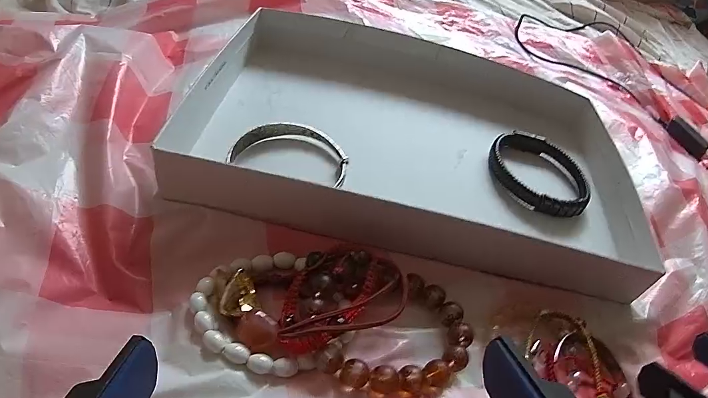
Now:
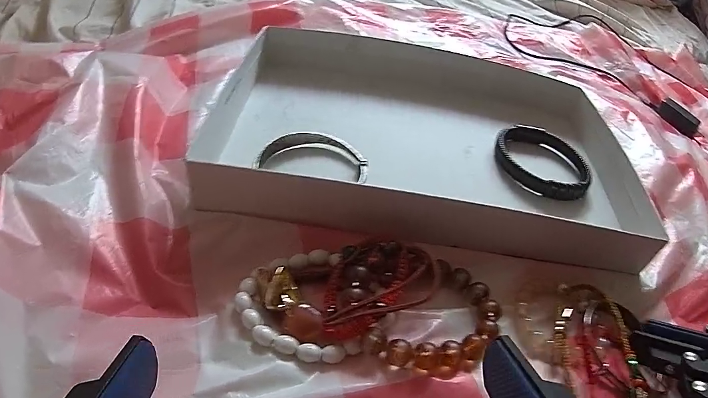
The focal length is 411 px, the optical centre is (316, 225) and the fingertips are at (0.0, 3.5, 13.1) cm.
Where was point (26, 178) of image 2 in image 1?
out of view
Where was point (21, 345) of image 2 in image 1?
out of view
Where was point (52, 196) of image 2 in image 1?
[19, 176]
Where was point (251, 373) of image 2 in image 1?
[198, 380]
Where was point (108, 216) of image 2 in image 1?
[73, 200]
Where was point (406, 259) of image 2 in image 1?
[375, 272]
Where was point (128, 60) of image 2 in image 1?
[114, 36]
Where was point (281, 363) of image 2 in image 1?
[230, 372]
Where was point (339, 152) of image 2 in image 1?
[321, 146]
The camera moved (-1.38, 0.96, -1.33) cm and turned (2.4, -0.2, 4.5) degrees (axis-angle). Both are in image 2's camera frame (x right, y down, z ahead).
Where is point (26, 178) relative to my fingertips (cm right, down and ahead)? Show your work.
Match in image 1: out of view, so can't triangulate
Estimated depth ≈ 18.0 cm
Right of the camera ≈ -15.7 cm
Down from the camera ≈ -2.5 cm
From the fingertips = (right, down, depth) − fingertips = (-15.7, -2.5, 18.0) − (0.0, 3.5, 13.1) = (-15.7, -6.0, 4.9) cm
Between the fingers? no
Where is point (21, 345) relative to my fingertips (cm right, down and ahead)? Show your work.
Match in image 1: out of view, so can't triangulate
Estimated depth ≈ 14.0 cm
Right of the camera ≈ -12.9 cm
Down from the camera ≈ 5.3 cm
From the fingertips = (right, down, depth) − fingertips = (-12.9, 5.3, 14.0) − (0.0, 3.5, 13.1) = (-12.9, 1.8, 0.9) cm
Between the fingers? no
